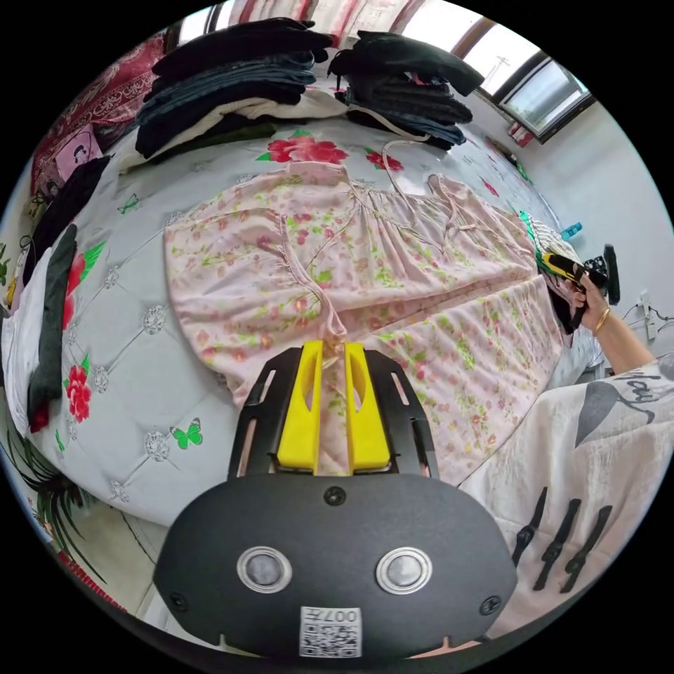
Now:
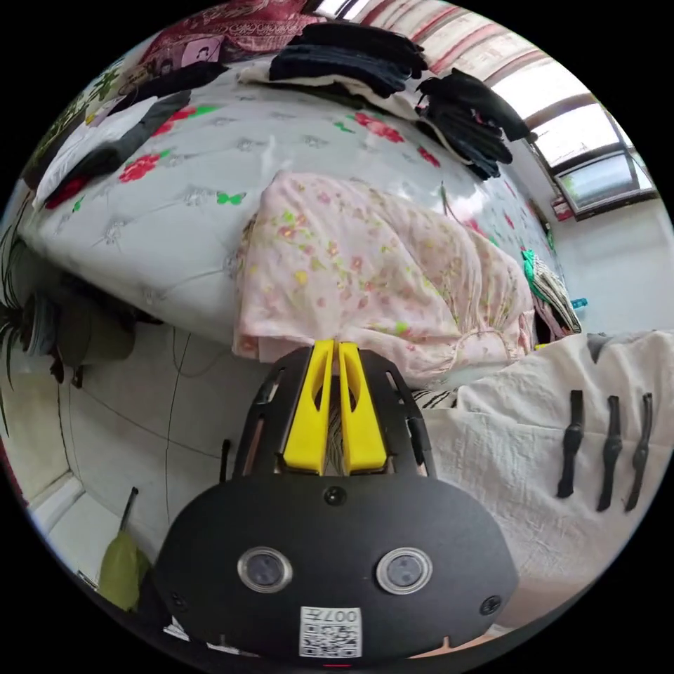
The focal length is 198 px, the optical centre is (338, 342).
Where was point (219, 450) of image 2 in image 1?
hidden
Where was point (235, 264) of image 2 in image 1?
hidden
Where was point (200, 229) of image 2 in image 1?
[191, 487]
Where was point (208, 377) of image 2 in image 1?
hidden
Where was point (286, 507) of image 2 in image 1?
on the gripper
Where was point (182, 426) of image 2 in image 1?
hidden
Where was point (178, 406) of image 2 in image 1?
hidden
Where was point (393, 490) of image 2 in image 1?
on the gripper
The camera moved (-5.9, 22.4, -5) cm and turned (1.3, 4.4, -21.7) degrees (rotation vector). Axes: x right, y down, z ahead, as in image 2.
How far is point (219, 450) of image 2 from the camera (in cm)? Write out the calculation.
In image 1: hidden, so can't triangulate
Estimated depth ~ 90.2 cm
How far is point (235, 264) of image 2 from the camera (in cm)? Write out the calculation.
In image 1: hidden, so can't triangulate
Estimated depth ~ 19.2 cm
